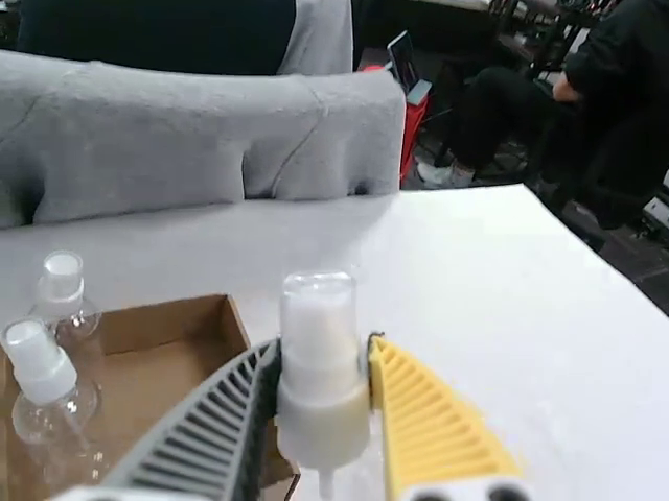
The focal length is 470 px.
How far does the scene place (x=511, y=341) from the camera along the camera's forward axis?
50.6 cm

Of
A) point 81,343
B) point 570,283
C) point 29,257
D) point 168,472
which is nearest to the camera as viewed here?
point 168,472

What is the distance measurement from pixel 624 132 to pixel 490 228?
3.009 feet

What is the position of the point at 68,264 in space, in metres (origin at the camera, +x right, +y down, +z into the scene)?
(-0.146, 0.008, 0.258)

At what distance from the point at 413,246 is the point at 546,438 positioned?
0.26 meters

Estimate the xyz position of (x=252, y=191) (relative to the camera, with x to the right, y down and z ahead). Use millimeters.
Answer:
(-99, -70, 556)

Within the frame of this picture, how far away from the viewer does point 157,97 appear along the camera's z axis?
39.9cm

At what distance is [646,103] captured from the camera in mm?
1256

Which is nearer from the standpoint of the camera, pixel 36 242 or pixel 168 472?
pixel 168 472

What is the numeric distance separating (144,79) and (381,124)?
0.25m

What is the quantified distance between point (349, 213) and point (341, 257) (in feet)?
0.29

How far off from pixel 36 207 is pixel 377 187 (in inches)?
15.11

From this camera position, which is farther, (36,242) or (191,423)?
(36,242)

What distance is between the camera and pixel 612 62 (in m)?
1.25

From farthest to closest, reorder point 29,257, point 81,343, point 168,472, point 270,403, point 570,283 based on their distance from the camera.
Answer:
point 570,283 → point 29,257 → point 81,343 → point 270,403 → point 168,472

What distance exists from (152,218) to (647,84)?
4.239ft

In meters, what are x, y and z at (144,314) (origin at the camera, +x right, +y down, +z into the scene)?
(-0.149, 0.050, 0.367)

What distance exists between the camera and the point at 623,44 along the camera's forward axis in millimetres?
1214

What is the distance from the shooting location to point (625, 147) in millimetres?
1326

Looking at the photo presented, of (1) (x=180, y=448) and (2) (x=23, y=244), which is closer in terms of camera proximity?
(1) (x=180, y=448)

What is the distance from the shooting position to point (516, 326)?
0.53 metres

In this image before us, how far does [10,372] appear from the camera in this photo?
0.31 m

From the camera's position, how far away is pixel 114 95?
0.37 meters
